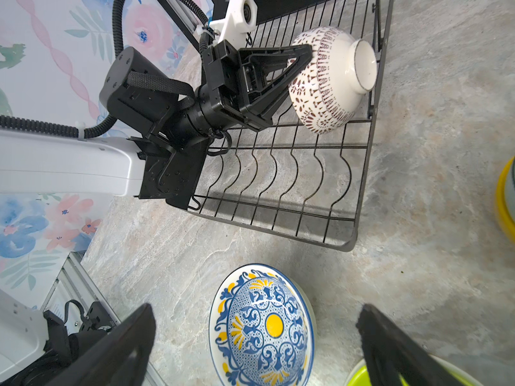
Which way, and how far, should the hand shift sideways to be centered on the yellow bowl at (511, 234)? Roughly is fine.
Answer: 204mm right
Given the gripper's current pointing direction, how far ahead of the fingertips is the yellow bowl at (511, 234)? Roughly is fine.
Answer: 82mm
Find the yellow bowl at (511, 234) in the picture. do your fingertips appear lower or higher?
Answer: lower
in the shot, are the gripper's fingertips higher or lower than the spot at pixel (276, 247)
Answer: lower
